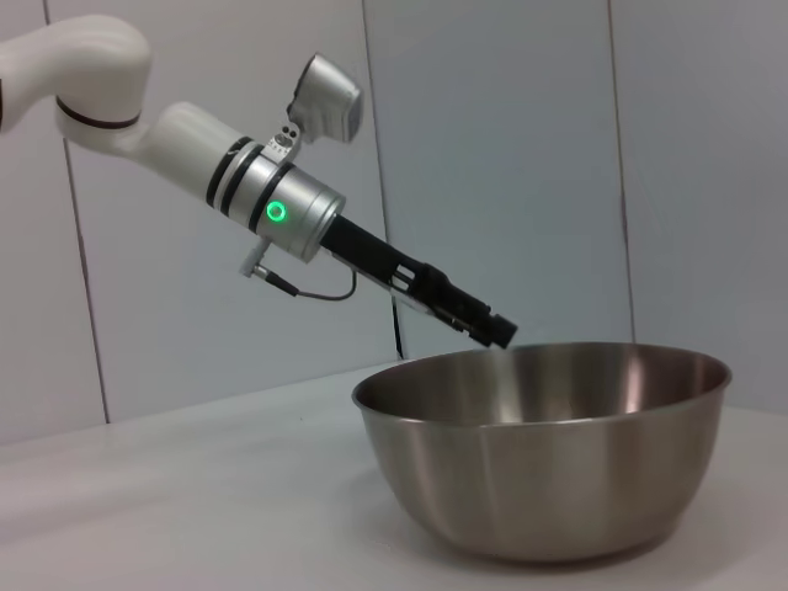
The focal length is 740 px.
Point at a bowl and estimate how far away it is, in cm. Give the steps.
Position in the image: (543, 452)
Endpoints: (374, 452), (711, 452)
Size in the image = 711 - 374 = 337 px
Real size ~ 17.8 cm
Depth = focal length * real size / size in the image = 740 * 17.8 / 337 = 39.1 cm
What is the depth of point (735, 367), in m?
0.665
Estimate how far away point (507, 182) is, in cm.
85.4
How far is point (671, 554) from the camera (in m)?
0.404
